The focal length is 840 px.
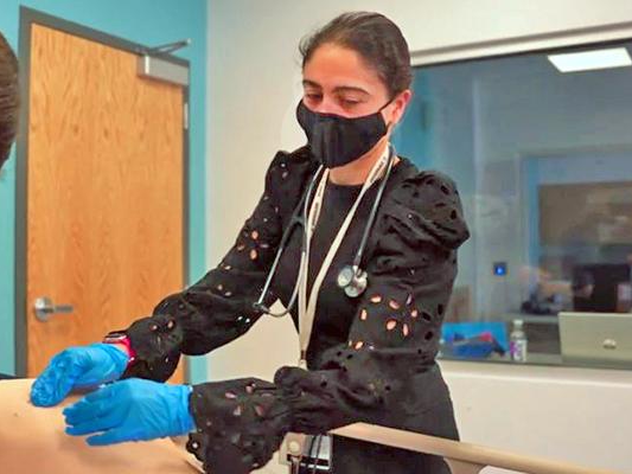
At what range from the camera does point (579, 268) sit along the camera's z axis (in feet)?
10.2

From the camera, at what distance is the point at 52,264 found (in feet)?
8.99

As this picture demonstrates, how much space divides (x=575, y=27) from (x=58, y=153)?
71.8 inches

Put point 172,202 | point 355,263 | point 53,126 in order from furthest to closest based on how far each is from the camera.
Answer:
point 172,202 > point 53,126 > point 355,263

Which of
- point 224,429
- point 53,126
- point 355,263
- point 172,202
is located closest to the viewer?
point 224,429

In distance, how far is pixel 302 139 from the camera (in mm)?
3224

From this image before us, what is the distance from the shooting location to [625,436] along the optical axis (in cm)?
279

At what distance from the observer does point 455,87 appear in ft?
10.9

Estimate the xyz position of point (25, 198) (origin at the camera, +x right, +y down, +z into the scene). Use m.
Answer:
(-0.93, -0.12, 2.64)

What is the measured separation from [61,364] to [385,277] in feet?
1.82

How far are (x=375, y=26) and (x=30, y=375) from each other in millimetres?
1799

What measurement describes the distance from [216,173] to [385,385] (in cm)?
246

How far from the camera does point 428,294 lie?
4.25ft

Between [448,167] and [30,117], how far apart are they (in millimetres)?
1616

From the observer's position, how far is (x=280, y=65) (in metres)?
3.41

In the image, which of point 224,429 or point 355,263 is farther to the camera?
point 355,263

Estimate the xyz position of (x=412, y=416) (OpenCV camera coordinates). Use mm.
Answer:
(162, 304, 1430)

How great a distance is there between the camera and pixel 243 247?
1579 mm

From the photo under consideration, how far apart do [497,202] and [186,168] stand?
125 centimetres

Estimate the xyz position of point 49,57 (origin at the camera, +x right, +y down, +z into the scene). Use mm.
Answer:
(-882, -594, 2716)

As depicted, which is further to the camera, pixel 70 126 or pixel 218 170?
pixel 218 170

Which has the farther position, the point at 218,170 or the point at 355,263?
the point at 218,170

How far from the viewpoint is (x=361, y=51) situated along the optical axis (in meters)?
1.39
